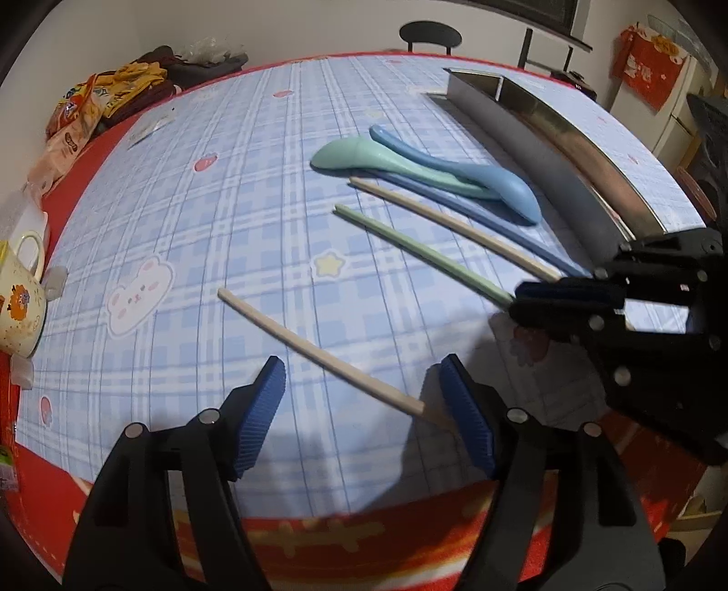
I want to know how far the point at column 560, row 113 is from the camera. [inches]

roughly 12 inches

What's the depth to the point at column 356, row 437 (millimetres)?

roughly 110 millimetres

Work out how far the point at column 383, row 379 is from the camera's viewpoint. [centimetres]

roughly 12 centimetres

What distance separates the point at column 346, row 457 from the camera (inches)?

roughly 4 inches

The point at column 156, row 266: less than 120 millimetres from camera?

no

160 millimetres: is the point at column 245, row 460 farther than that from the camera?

no

